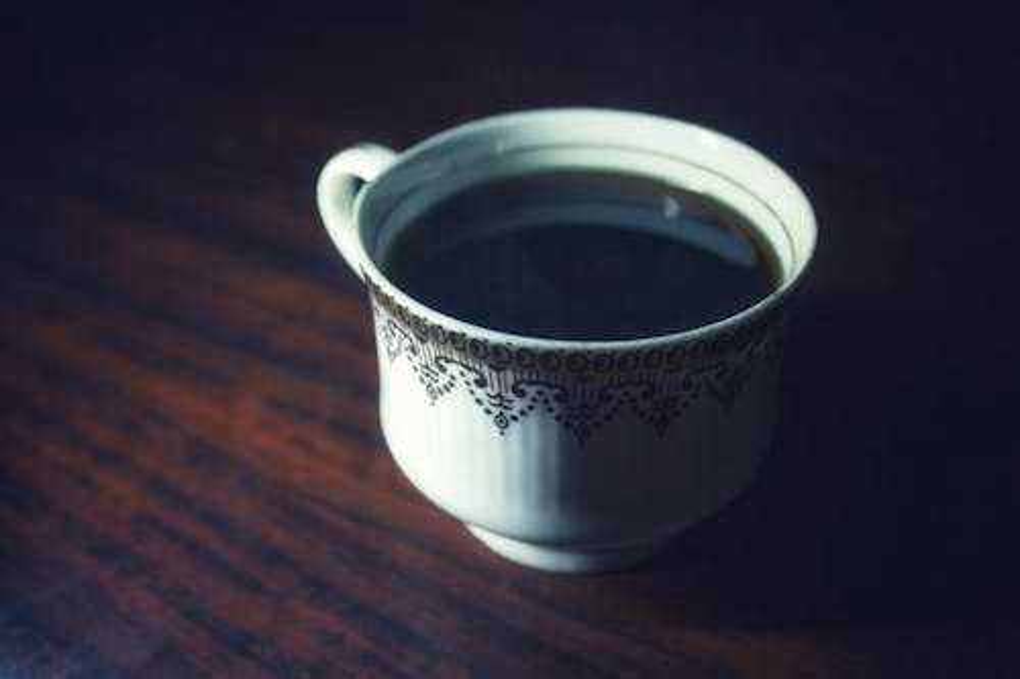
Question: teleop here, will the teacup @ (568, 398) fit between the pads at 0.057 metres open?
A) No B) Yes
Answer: A)

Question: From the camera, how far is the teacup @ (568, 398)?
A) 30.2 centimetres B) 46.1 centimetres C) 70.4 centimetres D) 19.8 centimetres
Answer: A)

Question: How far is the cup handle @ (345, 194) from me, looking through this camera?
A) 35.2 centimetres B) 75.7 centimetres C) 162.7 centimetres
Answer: A)

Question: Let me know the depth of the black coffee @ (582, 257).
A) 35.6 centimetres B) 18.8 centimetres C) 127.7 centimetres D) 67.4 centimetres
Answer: A)

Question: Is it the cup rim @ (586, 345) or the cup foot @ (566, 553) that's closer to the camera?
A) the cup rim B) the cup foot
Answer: A)

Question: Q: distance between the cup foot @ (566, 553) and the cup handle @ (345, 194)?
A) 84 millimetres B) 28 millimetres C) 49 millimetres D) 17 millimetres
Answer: A)

